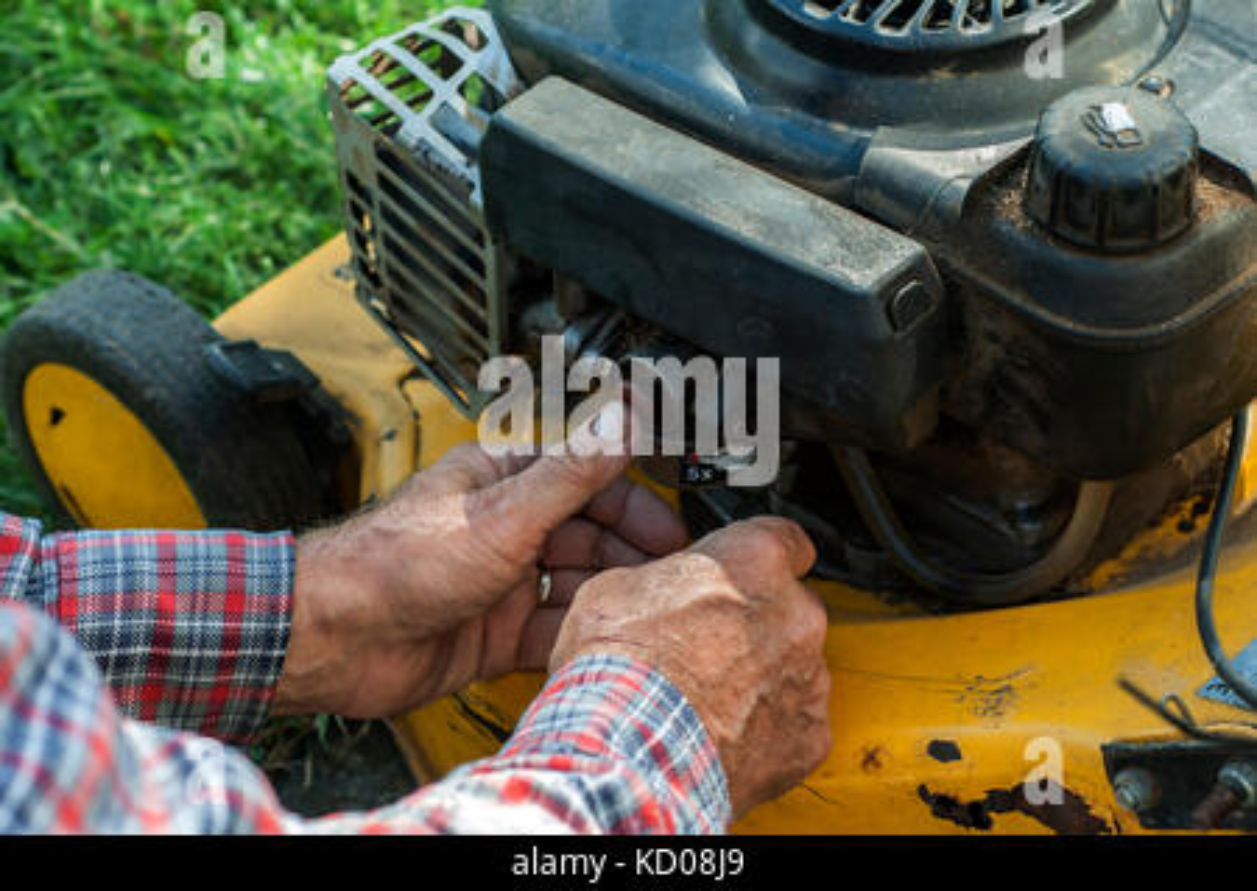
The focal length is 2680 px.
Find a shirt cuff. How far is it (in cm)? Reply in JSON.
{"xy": [629, 735], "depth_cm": 110.8}
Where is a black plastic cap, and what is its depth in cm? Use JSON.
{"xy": [1113, 168], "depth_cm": 111.1}
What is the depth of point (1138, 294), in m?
1.134
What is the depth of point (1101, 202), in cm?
111.8
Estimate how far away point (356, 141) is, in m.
1.401
